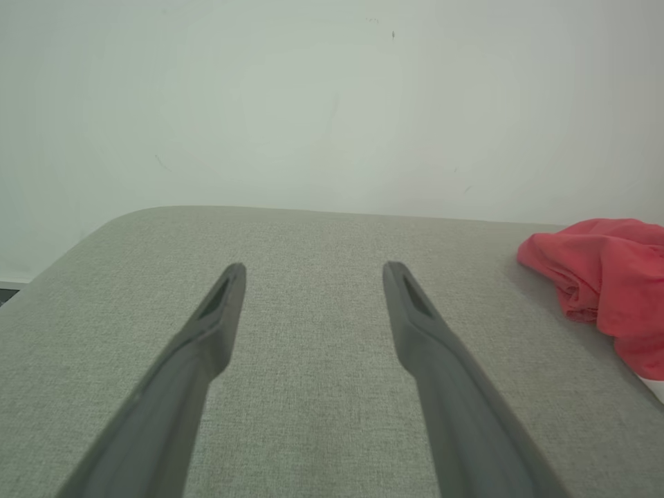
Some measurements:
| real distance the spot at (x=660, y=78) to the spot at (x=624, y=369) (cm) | 61.2 |
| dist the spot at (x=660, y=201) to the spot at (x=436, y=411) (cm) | 89.6 |
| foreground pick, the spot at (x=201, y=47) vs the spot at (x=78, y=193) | spot at (x=201, y=47) |
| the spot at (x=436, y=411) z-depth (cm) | 7.0 |
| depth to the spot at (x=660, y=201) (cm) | 68.5 |
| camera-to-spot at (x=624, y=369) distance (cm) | 25.5 |
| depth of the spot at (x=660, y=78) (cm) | 58.6 |
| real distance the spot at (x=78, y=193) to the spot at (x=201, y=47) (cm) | 37.3 |
